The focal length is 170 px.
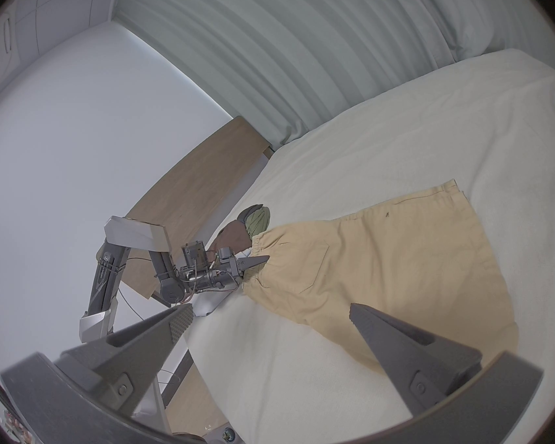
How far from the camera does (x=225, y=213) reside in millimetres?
1155

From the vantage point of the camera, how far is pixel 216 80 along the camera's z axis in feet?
3.51

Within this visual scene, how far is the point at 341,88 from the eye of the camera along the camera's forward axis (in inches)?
34.83

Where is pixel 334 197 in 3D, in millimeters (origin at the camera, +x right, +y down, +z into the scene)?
(153, -65, 443)

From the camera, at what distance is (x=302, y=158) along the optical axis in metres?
0.85

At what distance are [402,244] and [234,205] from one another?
1.11 m

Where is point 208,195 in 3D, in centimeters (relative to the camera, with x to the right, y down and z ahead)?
(-46.3, -18.1, 108.3)

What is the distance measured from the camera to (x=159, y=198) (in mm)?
894

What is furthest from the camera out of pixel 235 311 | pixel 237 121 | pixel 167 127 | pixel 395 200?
pixel 237 121

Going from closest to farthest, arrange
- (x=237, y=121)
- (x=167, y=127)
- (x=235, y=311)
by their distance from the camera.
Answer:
(x=235, y=311) < (x=167, y=127) < (x=237, y=121)

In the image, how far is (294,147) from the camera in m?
1.15

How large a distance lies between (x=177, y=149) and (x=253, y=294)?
3.830 ft

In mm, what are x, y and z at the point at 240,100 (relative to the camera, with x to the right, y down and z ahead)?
(-296, -981, 1176)

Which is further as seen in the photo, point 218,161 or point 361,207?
point 218,161

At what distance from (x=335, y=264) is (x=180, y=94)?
1.65 meters

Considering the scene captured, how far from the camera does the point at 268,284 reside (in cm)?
34.6

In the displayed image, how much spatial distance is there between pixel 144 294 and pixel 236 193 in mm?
899

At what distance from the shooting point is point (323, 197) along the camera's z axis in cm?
48.2

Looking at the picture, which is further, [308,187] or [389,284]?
[308,187]

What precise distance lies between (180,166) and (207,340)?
1030 millimetres

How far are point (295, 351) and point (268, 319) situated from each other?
0.10 meters

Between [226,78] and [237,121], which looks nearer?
[226,78]

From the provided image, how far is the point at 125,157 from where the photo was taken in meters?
0.81
